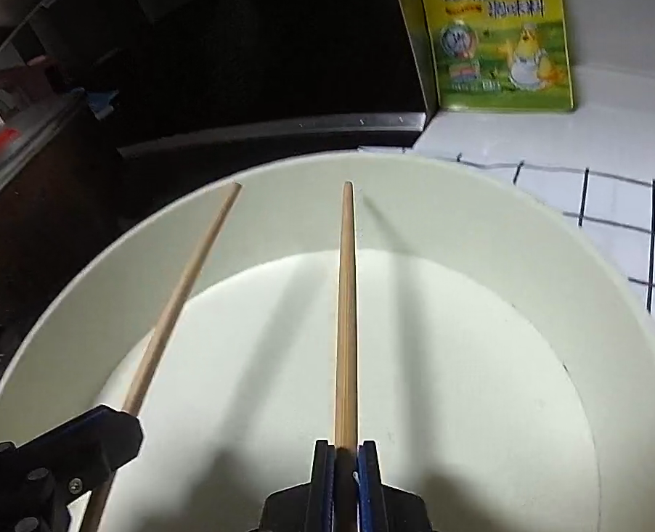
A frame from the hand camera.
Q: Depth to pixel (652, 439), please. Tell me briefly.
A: 9.1 cm or so.
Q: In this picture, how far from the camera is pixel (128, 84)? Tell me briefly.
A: That's 53.4 cm.
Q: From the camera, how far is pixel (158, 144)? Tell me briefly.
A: Estimated at 59.5 cm.
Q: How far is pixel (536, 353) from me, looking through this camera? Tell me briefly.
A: Close to 17.0 cm.
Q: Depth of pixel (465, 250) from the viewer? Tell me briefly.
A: About 20.2 cm.
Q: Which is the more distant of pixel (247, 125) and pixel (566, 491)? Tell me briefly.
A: It's pixel (247, 125).
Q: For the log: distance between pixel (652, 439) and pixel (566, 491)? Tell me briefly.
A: Looks like 4.9 cm.
